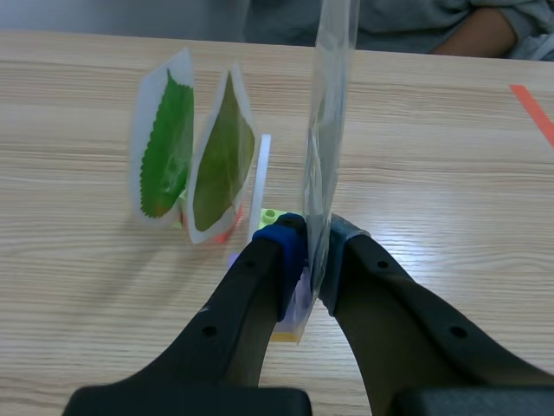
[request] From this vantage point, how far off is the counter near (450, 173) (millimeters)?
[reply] 319
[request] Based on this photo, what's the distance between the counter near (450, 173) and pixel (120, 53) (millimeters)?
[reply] 401
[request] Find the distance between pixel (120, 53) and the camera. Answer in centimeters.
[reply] 41.2
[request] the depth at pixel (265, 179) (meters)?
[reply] 0.301
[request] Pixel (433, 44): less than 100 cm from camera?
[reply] yes
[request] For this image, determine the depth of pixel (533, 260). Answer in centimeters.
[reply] 26.5
